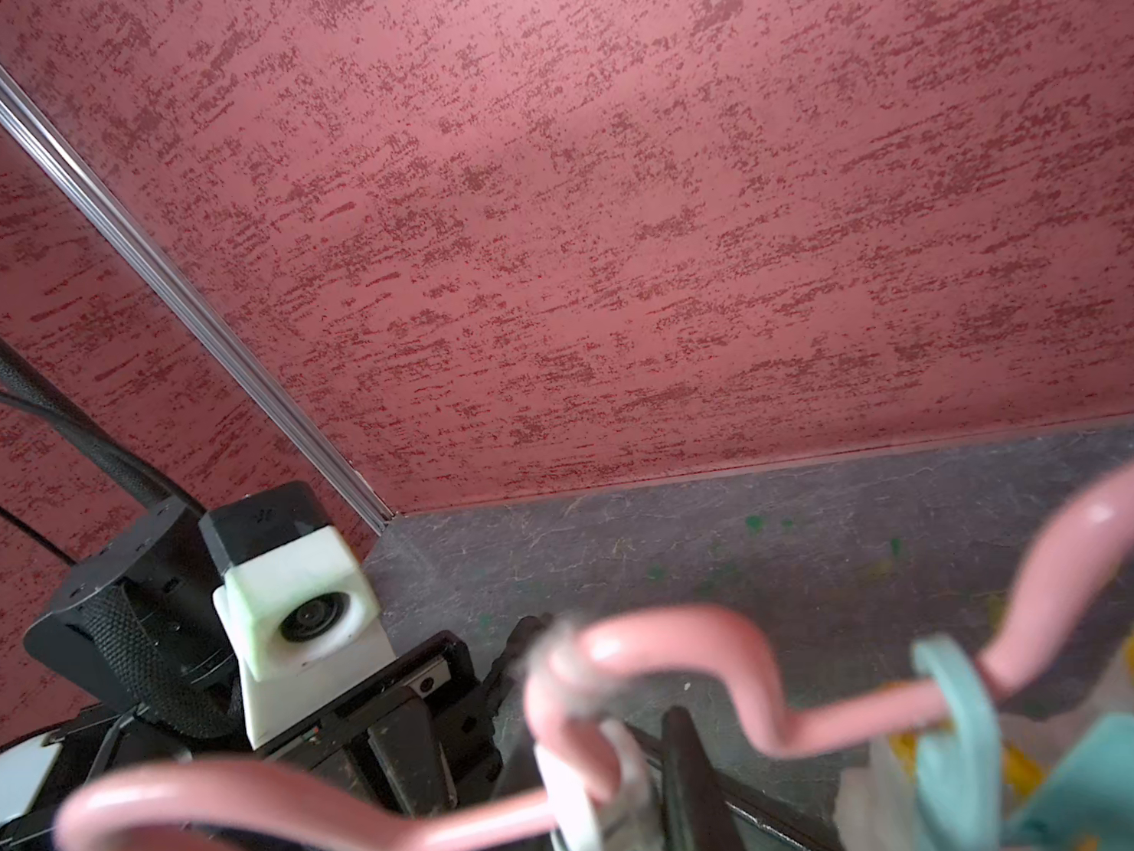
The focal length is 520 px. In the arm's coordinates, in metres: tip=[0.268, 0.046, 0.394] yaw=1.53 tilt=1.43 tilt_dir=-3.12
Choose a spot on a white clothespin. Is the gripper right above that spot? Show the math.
White clothespin: at (583, 809)
Going straight down, the gripper lands at: (613, 743)
Offset right in the picture ~ 0.004 m
Offset up in the picture ~ -0.018 m
Picture right, in the arm's axes = (cos(yaw), sin(yaw)) = (cos(1.53), sin(1.53)) = (0.041, 0.999)
Picture up, in the arm's axes = (-sin(yaw), cos(yaw)) = (-0.999, 0.041)
Move = offset right * picture right + offset up * picture up = 0.004 * (0.041, 0.999) + (-0.018) * (-0.999, 0.041) = (0.018, 0.003) m
New position = tip + move = (0.268, 0.046) + (0.018, 0.003) = (0.286, 0.049) m
Length of the move = sqrt(0.018**2 + 0.003**2) = 0.018 m
Lined up (within 0.02 m)? 0.018 < 0.02, so yes
